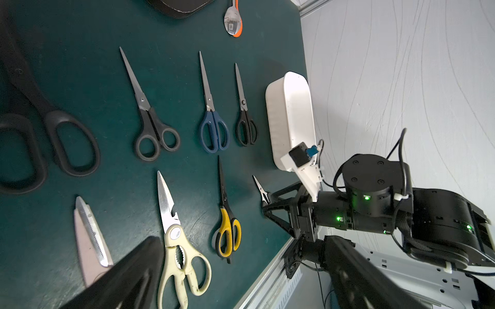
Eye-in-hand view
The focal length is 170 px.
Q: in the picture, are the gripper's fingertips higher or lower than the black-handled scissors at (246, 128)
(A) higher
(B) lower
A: B
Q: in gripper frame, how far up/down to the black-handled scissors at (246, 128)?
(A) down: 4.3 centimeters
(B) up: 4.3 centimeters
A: A
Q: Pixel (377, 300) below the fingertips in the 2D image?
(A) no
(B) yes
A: B
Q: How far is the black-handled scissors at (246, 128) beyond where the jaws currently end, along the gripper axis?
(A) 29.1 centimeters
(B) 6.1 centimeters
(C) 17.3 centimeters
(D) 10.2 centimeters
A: A
